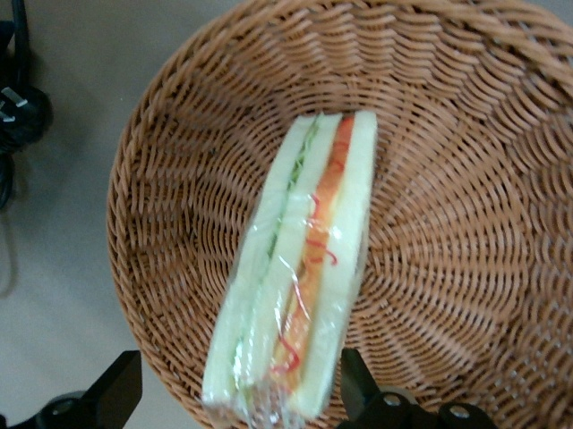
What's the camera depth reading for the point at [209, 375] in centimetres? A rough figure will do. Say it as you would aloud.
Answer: Thirteen centimetres
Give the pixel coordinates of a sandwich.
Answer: [304, 259]
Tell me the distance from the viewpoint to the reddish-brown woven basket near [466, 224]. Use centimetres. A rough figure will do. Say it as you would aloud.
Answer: Twenty centimetres
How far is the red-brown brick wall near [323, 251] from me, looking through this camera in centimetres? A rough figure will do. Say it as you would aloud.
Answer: Not in frame
